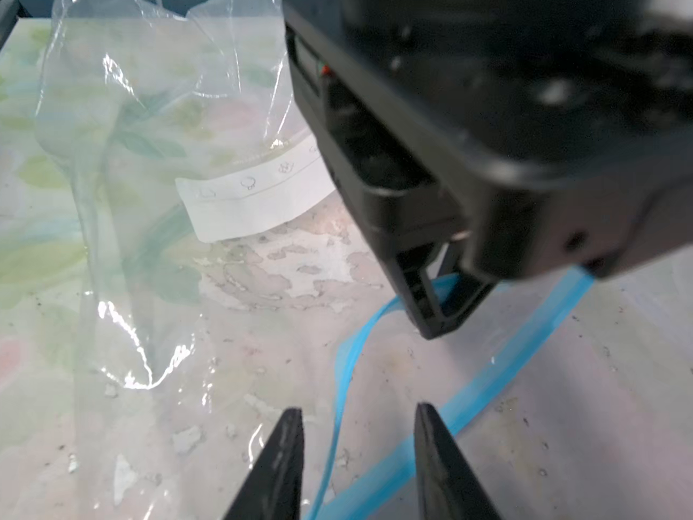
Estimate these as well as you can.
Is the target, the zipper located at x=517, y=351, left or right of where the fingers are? Right
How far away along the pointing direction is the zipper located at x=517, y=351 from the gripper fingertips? 8.5 centimetres
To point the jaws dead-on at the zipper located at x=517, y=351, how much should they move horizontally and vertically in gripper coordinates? Right by 9.3 centimetres, then down by 6.5 centimetres
